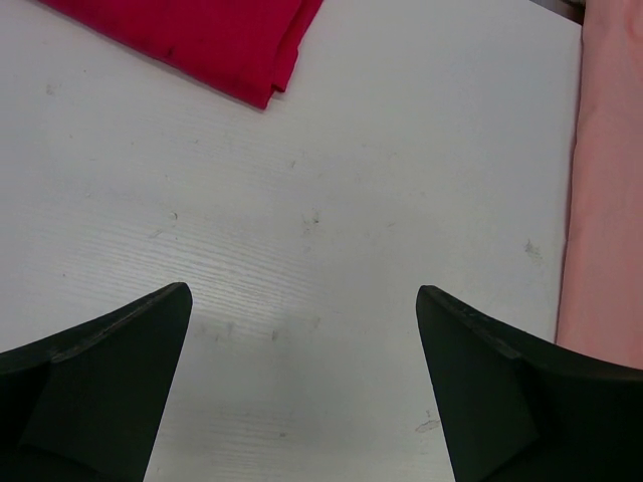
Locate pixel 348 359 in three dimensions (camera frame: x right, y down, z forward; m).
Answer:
(0.022, 0.078, 0.273)

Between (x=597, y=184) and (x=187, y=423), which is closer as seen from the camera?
(x=187, y=423)

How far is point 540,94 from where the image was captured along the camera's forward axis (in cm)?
36.6

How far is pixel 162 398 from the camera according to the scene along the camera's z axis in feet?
0.410

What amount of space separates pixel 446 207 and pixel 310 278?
129 millimetres

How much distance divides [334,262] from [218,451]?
142mm

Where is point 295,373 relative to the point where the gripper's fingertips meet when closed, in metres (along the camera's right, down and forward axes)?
(-0.009, 0.067, 0.112)

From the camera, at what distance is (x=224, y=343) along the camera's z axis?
0.826 feet

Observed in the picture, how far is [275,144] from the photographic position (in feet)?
0.933

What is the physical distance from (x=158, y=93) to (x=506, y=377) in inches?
10.67

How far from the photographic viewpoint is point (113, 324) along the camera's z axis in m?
0.099

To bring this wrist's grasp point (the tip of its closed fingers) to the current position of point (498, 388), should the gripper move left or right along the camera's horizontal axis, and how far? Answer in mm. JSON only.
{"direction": "right", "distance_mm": 46}

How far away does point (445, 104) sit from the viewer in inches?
13.13

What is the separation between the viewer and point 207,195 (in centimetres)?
26.5

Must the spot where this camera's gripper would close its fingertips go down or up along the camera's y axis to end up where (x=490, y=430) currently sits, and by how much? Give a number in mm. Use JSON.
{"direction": "down", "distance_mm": 25}

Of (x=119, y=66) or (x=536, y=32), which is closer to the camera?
(x=119, y=66)

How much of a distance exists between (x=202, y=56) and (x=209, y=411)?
22.7 cm

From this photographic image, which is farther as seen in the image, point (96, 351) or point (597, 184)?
point (597, 184)

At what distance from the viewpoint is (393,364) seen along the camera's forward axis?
0.282 meters

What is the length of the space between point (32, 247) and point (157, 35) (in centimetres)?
15.2

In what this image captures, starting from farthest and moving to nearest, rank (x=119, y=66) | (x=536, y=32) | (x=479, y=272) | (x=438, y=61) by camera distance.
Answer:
(x=536, y=32)
(x=438, y=61)
(x=479, y=272)
(x=119, y=66)

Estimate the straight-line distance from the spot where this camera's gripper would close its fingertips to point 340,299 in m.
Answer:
0.133

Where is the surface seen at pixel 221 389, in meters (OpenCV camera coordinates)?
(-0.060, 0.089, 0.247)

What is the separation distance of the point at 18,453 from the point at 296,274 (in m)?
0.211

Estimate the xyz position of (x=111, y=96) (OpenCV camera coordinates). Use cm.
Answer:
(-13.7, -10.0, 25.7)

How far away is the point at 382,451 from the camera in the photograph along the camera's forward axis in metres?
0.269

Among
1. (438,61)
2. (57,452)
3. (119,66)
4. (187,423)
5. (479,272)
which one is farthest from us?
(438,61)
